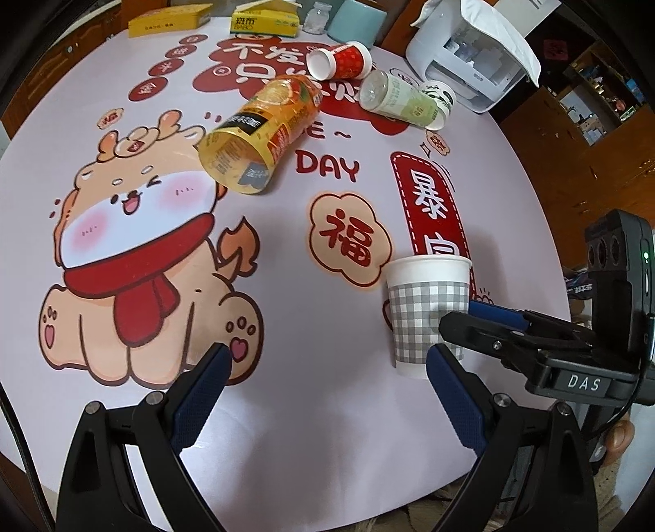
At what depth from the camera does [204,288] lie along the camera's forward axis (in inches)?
6.49

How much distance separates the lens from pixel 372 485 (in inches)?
6.20

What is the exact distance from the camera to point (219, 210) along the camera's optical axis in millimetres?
185

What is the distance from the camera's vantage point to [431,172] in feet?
0.977

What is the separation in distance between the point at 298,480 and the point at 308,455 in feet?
0.077

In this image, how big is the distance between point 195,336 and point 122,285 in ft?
0.234

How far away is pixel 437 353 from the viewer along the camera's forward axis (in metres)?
0.098

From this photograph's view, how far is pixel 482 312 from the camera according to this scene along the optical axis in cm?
17.9

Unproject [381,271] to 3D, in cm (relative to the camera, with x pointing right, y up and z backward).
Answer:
(4.9, 0.6, -21.9)

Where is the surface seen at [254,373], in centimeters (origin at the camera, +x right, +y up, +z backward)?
(-4.9, -6.6, -16.0)

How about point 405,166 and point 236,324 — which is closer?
point 236,324

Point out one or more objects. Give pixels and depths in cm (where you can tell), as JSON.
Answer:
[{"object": "green-label bottle", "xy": [395, 95], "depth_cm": 25.0}, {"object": "red cup", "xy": [339, 61], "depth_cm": 25.3}, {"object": "white cup", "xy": [440, 102], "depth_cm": 29.0}, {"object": "white appliance", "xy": [467, 61]}, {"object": "orange juice bottle", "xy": [262, 135], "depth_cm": 15.1}]

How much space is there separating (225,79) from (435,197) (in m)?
0.316

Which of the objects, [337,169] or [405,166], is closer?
[337,169]

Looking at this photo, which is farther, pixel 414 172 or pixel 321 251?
pixel 414 172

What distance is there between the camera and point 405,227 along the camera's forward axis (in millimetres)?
246

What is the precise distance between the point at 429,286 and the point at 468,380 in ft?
0.294

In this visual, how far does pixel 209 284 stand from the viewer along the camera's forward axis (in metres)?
0.167
